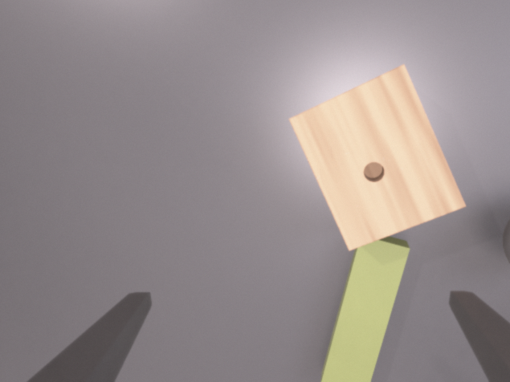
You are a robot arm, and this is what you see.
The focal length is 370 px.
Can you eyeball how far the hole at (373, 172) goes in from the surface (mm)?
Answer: 13 millimetres
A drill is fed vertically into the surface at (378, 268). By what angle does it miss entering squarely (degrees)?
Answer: 0°
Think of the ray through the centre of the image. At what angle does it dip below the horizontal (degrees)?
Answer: 71°
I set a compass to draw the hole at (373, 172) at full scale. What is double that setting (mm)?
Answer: 10 millimetres
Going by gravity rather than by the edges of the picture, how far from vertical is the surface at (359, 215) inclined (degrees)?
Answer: 90°
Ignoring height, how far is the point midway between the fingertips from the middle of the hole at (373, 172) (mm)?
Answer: 33 millimetres
